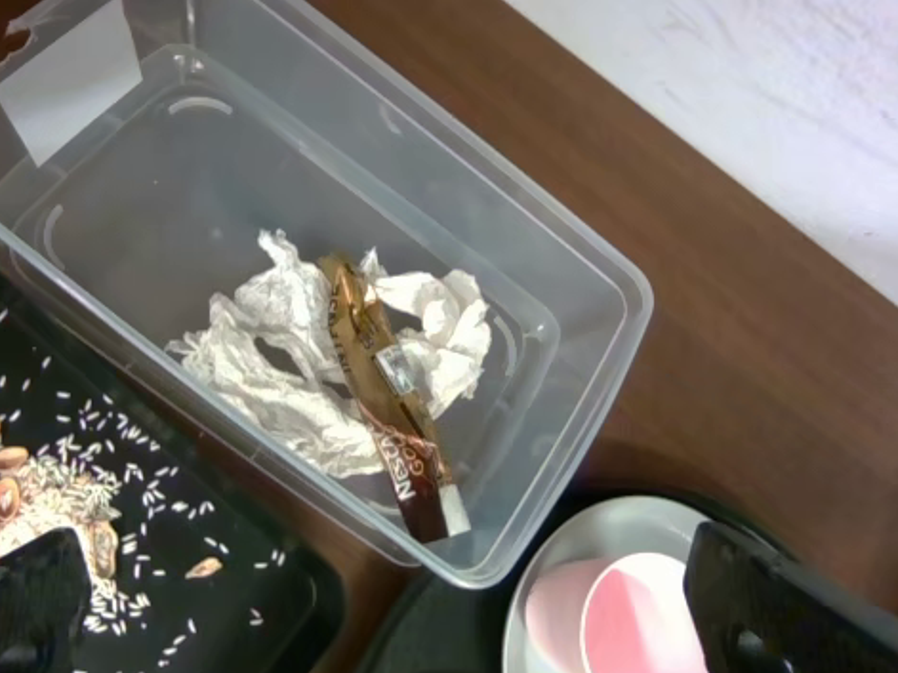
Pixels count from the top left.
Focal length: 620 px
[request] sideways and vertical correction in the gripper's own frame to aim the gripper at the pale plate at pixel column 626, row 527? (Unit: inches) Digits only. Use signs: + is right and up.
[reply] +5.8, -8.0
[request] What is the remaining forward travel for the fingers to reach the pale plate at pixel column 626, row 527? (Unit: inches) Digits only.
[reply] 8.9
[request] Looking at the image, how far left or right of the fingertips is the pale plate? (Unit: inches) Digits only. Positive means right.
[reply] +5.8
